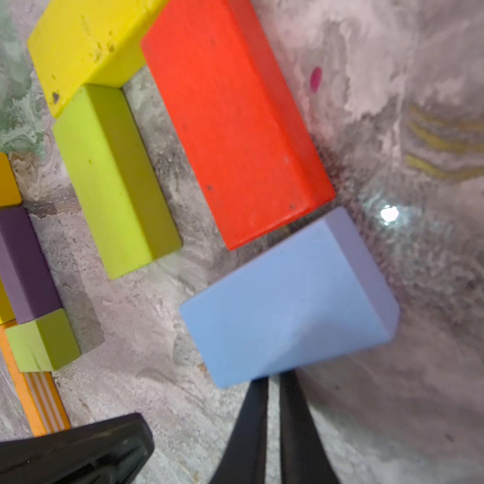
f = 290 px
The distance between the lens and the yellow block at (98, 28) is 8.8 centimetres.
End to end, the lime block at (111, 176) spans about 6.0 centimetres.
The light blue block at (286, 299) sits 7.2 centimetres from the camera.
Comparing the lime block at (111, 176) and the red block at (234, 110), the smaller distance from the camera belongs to the red block.
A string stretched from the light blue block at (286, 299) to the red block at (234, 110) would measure 4.4 centimetres.
